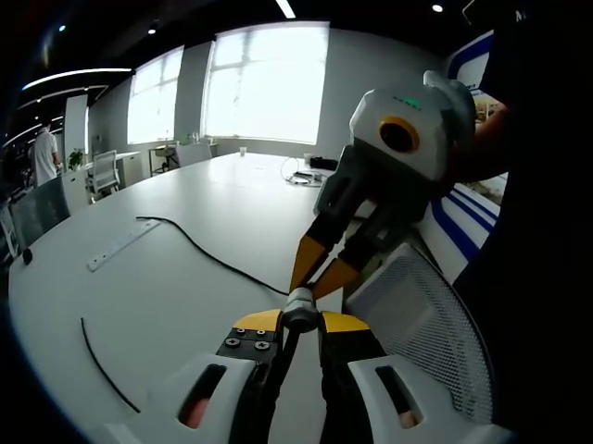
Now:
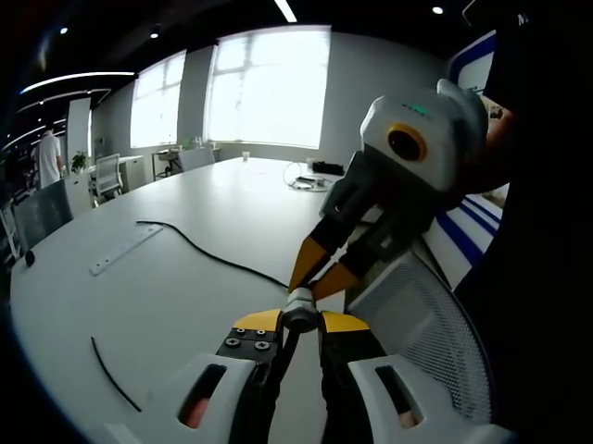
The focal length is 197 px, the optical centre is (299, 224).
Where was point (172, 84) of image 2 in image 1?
[170, 80]
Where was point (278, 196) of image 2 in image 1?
[275, 191]
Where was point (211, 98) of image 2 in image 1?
[209, 94]
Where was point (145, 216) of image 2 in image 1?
[142, 212]
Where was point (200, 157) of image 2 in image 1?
[197, 153]
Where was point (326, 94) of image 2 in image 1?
[324, 90]
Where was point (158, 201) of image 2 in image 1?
[155, 197]
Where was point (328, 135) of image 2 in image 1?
[326, 130]
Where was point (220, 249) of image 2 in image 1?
[218, 243]
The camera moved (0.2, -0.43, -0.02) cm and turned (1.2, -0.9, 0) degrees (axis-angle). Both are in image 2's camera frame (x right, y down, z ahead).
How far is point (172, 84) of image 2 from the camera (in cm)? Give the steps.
Same point in image 1: (170, 80)
Lens distortion: too large to triangulate
Depth ≈ 231.3 cm
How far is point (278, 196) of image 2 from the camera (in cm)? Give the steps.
Same point in image 1: (275, 191)
Lens distortion: small
Without the rotation = (275, 191) rotated by (-1.2, 0.9, 0) degrees = (278, 195)
Disparity in y = 195 - 196 = -1 px, too small to triangulate
Depth ≈ 89.7 cm
